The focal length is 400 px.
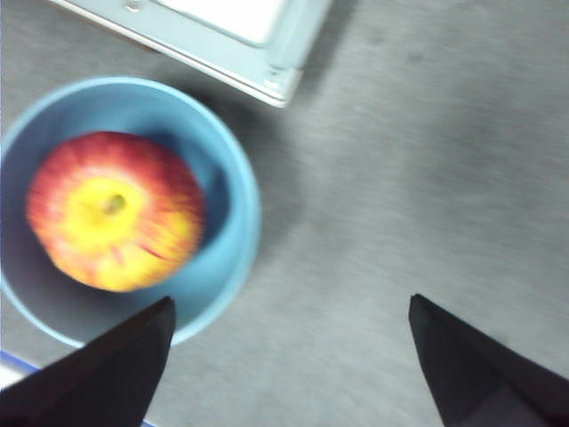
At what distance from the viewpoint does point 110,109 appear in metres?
0.195

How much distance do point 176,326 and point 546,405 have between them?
0.152m

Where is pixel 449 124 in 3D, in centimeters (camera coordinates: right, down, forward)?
(9.0, -5.0, 23.0)

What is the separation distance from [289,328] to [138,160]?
123 millimetres

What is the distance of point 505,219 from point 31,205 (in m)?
0.237

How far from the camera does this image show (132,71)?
0.234 metres

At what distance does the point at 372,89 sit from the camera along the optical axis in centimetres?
23.1

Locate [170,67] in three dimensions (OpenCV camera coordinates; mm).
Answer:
(-71, -84, 234)

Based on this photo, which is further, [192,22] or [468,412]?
[192,22]

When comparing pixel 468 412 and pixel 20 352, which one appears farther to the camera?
pixel 20 352

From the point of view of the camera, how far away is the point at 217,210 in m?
0.223

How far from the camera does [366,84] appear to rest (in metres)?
0.231

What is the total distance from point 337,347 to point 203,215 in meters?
0.108

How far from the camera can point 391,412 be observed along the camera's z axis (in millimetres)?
224

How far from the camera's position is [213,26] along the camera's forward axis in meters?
0.193

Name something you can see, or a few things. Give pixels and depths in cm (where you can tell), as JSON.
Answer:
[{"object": "blue bowl", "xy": [233, 191]}, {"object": "counter", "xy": [427, 178], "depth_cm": 22.9}]

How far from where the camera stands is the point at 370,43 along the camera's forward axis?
0.232 meters

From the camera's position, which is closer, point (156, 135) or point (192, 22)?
point (192, 22)
